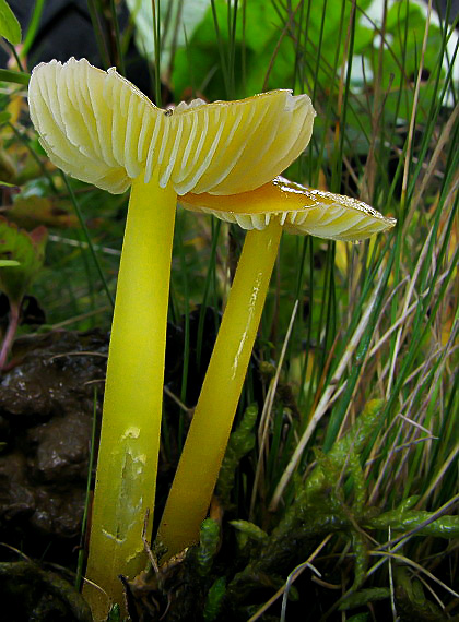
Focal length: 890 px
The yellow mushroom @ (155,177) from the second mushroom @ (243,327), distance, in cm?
2.4 centimeters

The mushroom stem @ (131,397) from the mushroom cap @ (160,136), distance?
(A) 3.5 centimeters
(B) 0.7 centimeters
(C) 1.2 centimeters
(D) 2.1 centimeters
A

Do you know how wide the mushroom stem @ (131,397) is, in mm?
7 millimeters

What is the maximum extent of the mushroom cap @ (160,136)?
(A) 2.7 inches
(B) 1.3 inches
B

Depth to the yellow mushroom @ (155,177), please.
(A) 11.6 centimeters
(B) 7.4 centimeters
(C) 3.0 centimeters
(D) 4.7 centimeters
A

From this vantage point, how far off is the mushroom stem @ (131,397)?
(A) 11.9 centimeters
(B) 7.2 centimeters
A

